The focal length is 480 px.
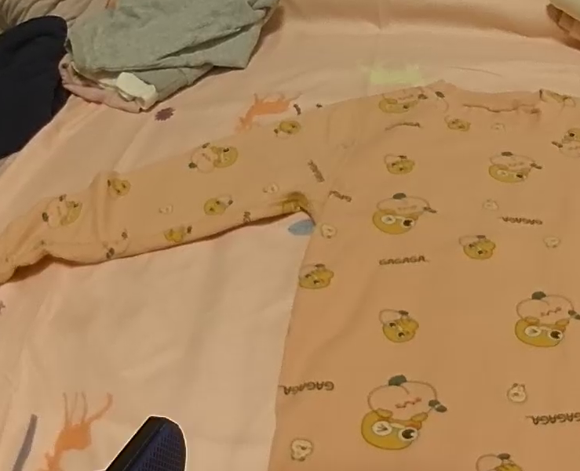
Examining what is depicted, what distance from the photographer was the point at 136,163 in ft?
1.567

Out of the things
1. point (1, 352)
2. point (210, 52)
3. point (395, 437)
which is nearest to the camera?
point (395, 437)

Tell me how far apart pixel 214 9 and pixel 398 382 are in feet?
1.737

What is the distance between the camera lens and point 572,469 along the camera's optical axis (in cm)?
21.0

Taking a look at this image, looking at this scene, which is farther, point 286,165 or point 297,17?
point 297,17

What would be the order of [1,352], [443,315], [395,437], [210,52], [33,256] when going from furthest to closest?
[210,52], [33,256], [1,352], [443,315], [395,437]

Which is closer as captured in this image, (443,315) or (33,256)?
(443,315)

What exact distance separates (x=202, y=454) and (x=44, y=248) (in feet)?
0.811

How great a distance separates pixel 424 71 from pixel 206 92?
0.251m

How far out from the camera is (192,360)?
1.010 ft

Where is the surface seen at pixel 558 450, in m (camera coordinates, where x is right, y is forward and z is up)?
(0.145, 0.220, -0.119)

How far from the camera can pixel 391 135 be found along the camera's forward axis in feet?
1.425

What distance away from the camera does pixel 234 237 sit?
380 millimetres

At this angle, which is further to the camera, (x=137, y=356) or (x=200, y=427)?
(x=137, y=356)

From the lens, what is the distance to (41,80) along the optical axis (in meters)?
0.551

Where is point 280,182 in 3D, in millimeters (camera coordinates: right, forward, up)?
(-9, 413, 44)

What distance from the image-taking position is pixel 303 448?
0.251m

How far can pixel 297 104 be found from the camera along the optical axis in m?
0.501

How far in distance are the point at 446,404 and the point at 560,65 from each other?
0.458 m

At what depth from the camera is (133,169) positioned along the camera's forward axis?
0.468 metres

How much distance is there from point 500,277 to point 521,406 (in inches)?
3.81

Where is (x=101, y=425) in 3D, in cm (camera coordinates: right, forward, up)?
(-12.8, 28.4, -11.8)

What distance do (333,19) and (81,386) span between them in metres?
0.546
